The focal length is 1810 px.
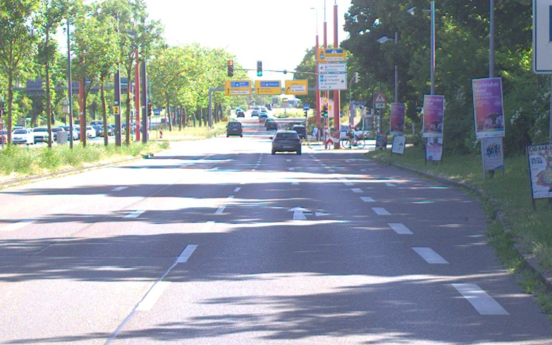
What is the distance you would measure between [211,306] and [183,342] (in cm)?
277

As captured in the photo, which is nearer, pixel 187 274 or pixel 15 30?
pixel 187 274

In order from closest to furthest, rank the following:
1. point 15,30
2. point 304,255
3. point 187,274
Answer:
point 187,274, point 304,255, point 15,30

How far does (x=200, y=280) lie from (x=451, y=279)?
2572 millimetres

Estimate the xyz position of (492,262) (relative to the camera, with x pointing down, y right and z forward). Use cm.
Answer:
(104, 251, 2098)

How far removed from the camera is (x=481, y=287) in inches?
695

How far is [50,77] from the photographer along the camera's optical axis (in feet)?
185

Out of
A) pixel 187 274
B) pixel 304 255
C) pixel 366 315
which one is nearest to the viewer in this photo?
pixel 366 315

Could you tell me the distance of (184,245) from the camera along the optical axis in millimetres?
23390

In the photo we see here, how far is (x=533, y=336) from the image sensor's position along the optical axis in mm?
13502

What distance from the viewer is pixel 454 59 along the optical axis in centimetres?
7515

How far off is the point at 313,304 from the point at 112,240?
8.84 metres

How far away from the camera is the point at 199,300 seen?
16.0 meters

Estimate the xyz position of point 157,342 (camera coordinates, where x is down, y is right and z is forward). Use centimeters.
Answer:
(120, -84, 1289)

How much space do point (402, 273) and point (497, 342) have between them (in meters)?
6.18

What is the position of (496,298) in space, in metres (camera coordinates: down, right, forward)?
(1.14, 2.01, 16.51)

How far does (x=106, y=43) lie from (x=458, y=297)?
194ft

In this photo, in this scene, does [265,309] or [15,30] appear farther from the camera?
[15,30]

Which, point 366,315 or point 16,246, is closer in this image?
point 366,315

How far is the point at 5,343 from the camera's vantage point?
41.8ft

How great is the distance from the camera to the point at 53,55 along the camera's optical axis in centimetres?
6497

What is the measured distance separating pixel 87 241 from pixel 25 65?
32.0 m

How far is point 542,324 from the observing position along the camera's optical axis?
14379mm
